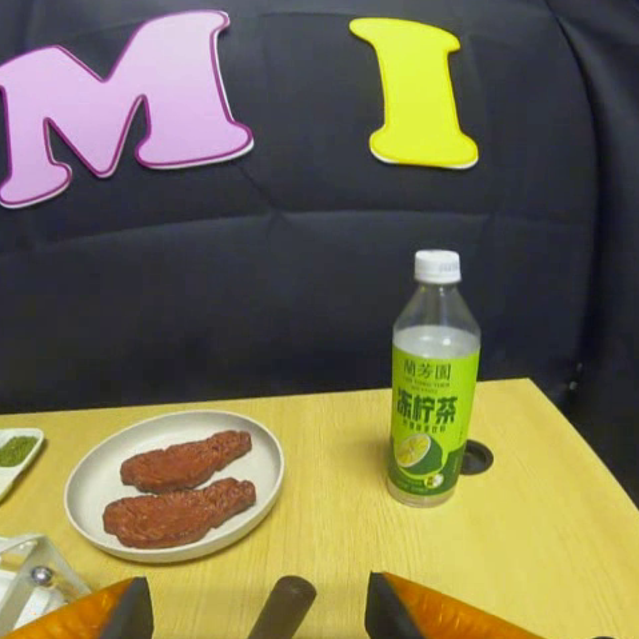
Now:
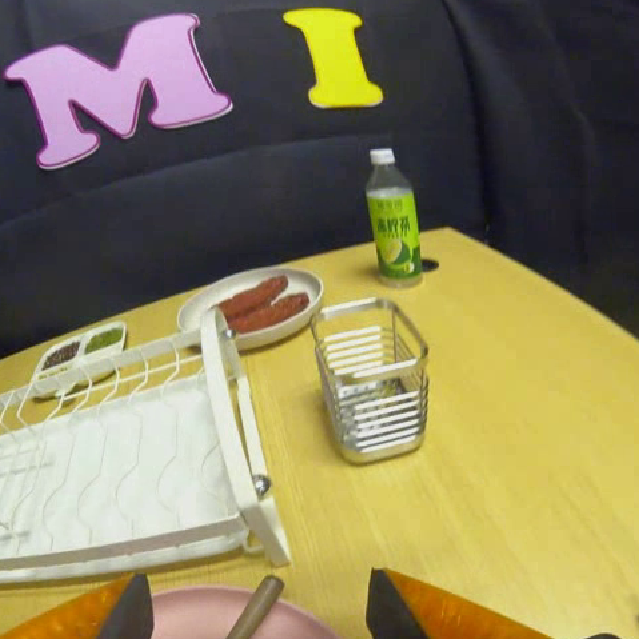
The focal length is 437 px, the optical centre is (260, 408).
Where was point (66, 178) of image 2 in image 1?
[28, 221]
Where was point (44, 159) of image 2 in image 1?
[5, 194]
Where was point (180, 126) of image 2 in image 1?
[175, 167]
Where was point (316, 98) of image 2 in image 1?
[380, 146]
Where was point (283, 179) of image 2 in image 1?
[309, 263]
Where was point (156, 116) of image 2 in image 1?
[146, 151]
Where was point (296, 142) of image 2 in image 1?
[335, 211]
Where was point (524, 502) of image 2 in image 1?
out of view
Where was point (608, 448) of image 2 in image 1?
out of view
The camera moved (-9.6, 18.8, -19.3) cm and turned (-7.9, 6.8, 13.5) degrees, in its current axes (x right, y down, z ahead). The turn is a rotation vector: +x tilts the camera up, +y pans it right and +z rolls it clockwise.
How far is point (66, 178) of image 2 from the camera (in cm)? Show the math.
In image 1: (28, 221)
Lens distortion: too large to triangulate
Estimated depth ≈ 58.3 cm
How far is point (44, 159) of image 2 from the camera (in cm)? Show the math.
In image 1: (5, 194)
Lens distortion: too large to triangulate
Estimated depth ≈ 54.8 cm
